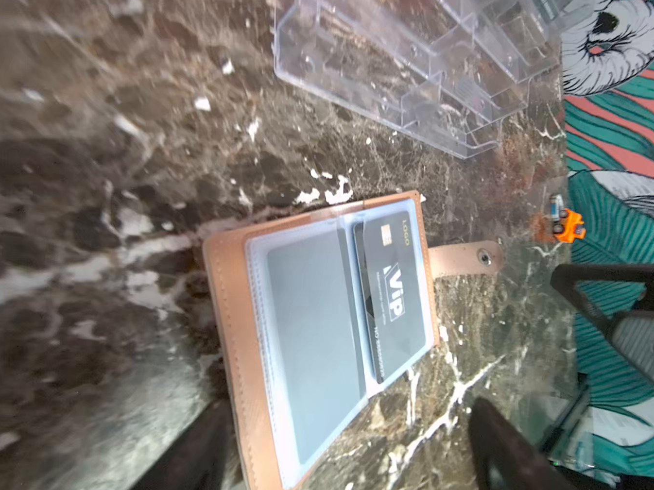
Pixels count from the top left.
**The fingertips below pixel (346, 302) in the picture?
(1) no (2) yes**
(2) yes

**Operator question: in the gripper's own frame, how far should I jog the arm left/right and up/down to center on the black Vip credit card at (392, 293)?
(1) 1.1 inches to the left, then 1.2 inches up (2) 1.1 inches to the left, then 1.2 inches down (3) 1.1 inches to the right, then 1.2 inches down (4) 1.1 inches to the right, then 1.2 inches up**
(3) 1.1 inches to the right, then 1.2 inches down

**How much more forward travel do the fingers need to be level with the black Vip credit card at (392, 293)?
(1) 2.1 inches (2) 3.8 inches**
(2) 3.8 inches

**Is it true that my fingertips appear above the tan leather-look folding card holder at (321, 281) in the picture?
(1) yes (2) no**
(2) no

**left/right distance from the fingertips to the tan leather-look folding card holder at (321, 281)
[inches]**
0.5 inches to the left.

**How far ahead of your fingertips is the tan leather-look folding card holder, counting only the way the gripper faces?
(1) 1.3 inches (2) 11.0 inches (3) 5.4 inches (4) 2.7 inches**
(4) 2.7 inches

